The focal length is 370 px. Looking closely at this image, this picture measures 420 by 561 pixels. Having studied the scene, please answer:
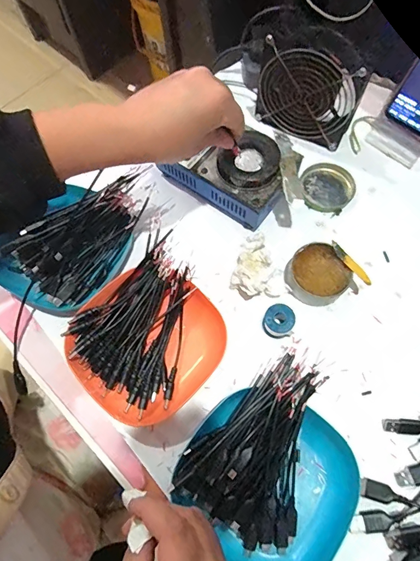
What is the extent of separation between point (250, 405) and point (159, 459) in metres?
0.100

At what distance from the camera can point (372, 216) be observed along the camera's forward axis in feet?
1.442

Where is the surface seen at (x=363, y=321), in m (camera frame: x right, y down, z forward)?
(0.162, 0.044, 0.391)

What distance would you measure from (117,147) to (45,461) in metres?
0.346

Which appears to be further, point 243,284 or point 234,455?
point 243,284

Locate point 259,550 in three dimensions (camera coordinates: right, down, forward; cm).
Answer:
(4.1, 22.4, 30.7)

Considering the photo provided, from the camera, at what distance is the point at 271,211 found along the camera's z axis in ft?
1.463

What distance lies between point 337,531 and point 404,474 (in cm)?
8.5

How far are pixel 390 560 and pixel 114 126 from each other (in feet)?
1.372

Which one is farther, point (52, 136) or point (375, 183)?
point (375, 183)

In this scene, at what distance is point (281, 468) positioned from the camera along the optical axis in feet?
1.038

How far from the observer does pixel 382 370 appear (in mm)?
371

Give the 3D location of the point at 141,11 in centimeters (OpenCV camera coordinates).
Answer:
(-19.2, -75.0, 103.5)

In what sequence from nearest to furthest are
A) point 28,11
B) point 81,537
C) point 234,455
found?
point 234,455 → point 81,537 → point 28,11

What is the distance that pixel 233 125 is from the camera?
1.100 feet

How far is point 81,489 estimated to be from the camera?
16.82 inches

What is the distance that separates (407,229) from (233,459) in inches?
12.65

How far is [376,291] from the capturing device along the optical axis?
1.327ft

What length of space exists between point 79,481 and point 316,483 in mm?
268

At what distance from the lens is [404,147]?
46.7 centimetres

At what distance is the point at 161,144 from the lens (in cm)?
30.2

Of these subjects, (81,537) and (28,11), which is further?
(28,11)

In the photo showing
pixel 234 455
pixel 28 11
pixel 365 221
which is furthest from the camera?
pixel 28 11
